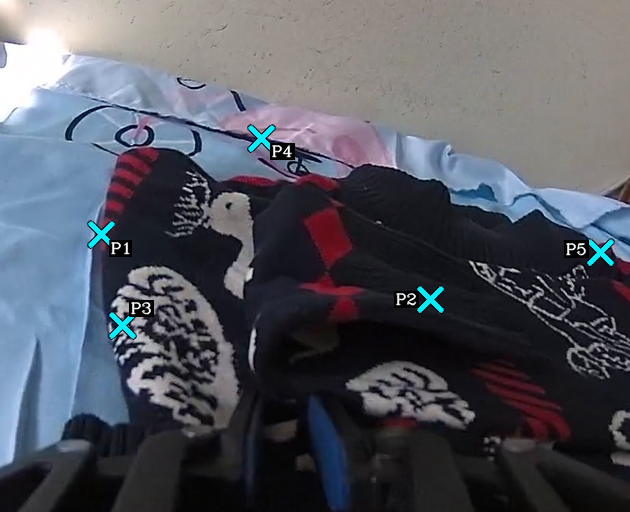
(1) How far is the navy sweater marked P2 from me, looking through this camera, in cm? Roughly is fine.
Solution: 19 cm
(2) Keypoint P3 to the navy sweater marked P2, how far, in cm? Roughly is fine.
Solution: 10 cm
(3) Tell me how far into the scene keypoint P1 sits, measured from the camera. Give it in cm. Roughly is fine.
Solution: 22 cm
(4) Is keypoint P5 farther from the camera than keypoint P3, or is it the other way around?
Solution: keypoint P5
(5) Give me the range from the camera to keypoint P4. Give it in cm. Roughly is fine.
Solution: 36 cm
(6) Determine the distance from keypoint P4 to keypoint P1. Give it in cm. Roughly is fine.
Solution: 16 cm
